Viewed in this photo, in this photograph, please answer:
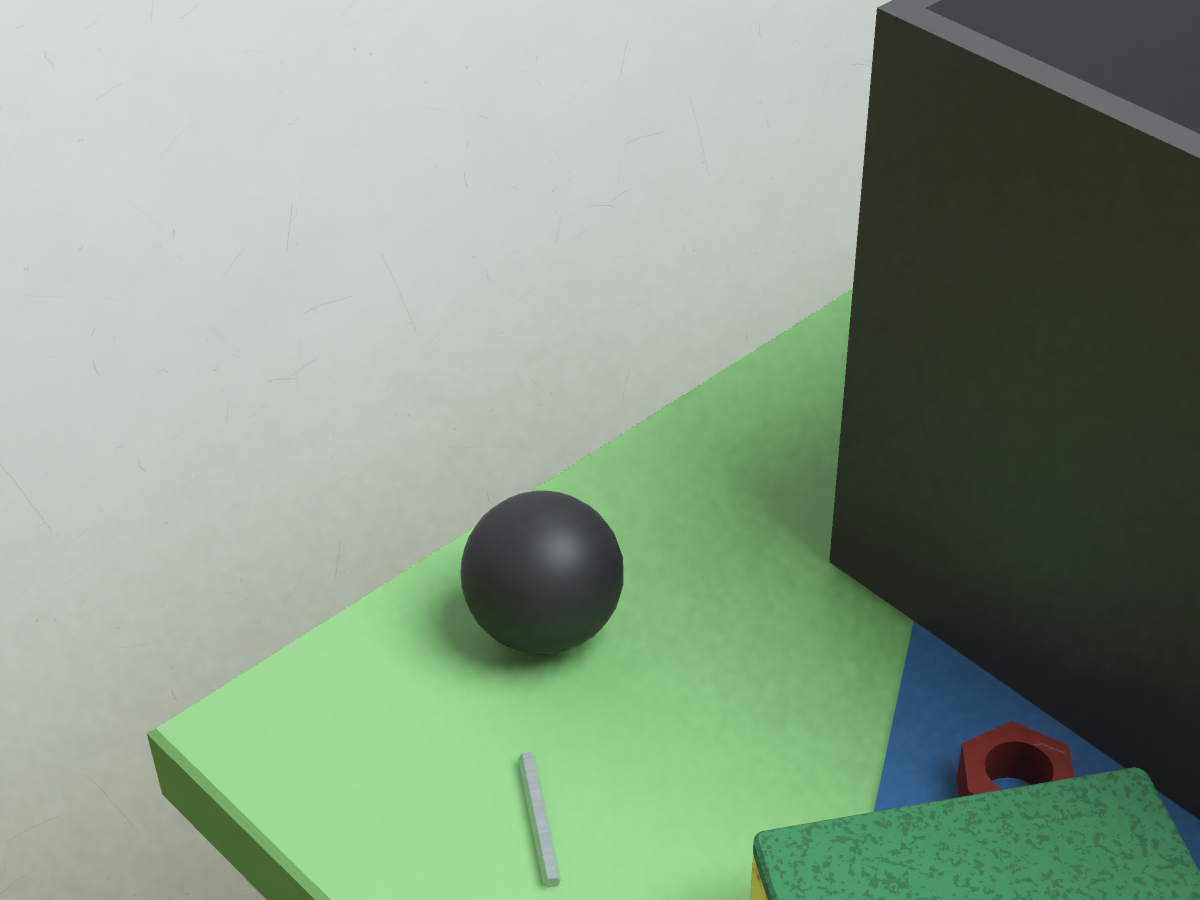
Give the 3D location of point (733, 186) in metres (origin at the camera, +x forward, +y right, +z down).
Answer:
(1.071, 0.074, -0.146)

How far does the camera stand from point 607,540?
497mm

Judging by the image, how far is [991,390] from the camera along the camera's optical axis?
17.88 inches

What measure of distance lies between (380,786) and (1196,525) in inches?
8.08

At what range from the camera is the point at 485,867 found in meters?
0.462

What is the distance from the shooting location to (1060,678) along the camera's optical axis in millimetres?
483

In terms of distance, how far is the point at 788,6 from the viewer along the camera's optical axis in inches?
40.47

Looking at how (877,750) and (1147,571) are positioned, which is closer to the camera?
(1147,571)

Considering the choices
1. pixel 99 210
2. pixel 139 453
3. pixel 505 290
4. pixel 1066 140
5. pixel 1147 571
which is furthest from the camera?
pixel 505 290

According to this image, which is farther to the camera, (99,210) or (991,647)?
(99,210)

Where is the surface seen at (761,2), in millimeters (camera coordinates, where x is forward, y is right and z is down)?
(1010, 84, -234)

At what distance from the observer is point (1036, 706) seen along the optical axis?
1.626 ft

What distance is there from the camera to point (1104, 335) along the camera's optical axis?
41.9cm

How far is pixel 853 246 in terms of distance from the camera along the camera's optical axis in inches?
46.85

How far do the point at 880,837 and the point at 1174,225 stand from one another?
14.4cm

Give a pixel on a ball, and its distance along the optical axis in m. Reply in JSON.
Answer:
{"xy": [542, 572], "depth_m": 0.486}

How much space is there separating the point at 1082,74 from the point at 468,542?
19.6cm

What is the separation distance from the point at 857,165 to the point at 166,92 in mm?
501
